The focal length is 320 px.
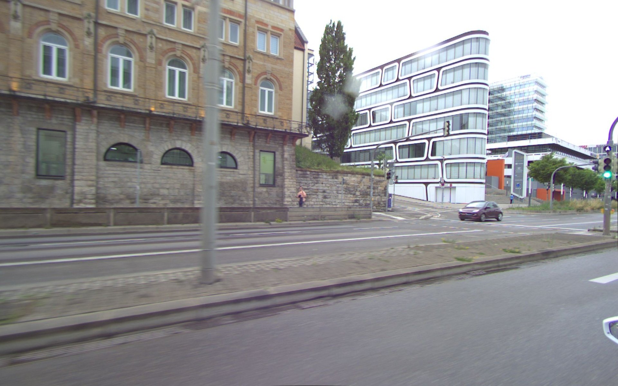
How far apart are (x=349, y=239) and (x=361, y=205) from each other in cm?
1006

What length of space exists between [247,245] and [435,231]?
8.88 meters

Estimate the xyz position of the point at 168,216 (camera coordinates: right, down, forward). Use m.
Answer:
(-6.69, 0.98, 14.83)

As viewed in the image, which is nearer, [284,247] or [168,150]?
[284,247]

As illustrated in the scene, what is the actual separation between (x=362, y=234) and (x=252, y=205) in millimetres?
9997

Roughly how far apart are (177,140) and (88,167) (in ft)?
15.2

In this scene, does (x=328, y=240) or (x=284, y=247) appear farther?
(x=328, y=240)

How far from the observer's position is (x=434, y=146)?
167 ft

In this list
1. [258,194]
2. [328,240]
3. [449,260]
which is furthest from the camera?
[258,194]

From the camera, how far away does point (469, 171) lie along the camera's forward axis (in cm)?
4714

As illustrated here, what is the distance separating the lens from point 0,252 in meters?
8.27

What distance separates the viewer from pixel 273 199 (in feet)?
71.0

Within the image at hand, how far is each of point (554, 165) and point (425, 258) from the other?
40.8 m

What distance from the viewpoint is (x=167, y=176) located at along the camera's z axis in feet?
60.0

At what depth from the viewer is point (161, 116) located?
17.5 meters

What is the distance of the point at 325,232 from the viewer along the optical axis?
13.1 meters

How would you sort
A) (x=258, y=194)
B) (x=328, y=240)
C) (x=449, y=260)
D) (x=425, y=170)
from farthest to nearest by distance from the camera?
1. (x=425, y=170)
2. (x=258, y=194)
3. (x=328, y=240)
4. (x=449, y=260)

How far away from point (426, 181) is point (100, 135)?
153 feet

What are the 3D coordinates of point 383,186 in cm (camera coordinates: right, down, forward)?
(617, -76, 2718)

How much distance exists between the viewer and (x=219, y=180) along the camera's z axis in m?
19.8

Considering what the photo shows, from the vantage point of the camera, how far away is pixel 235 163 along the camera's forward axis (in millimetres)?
20716

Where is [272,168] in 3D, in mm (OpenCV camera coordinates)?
(-2687, -1791, 21807)
